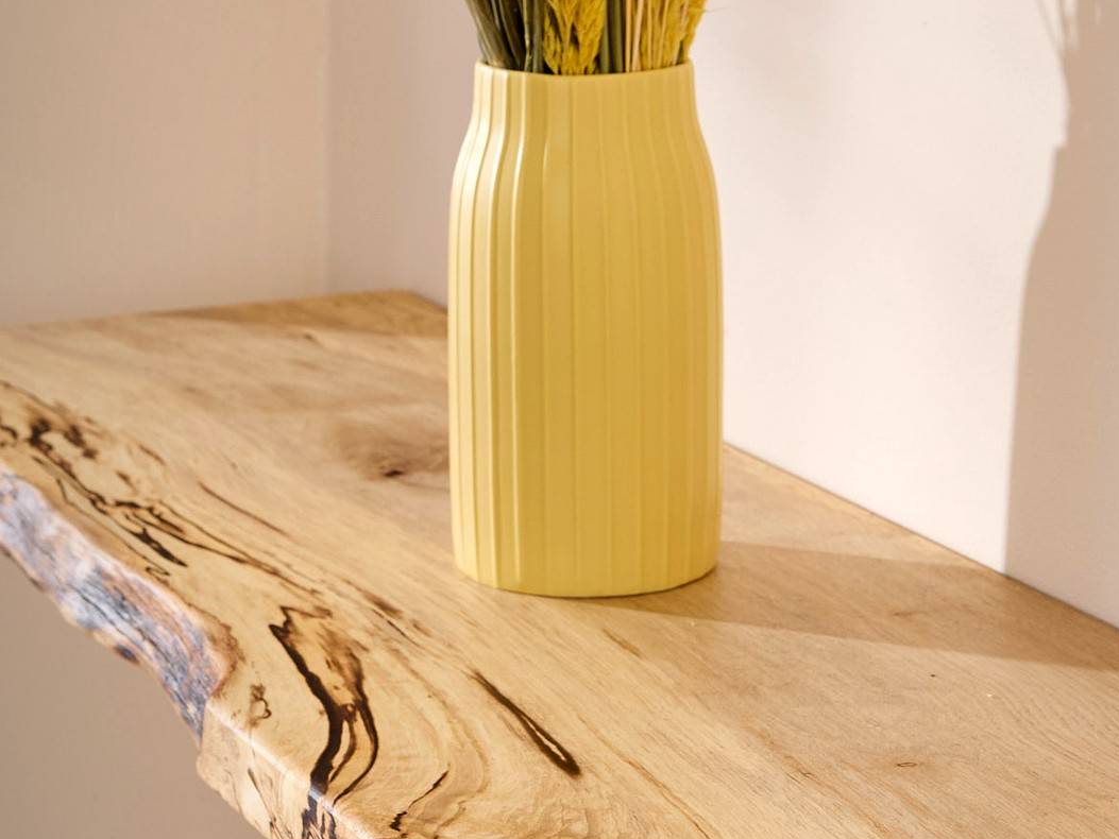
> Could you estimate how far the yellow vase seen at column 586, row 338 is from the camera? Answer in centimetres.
119.9 centimetres.
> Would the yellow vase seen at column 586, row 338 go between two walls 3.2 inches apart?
No.
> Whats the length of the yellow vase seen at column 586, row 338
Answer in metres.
0.195 metres.
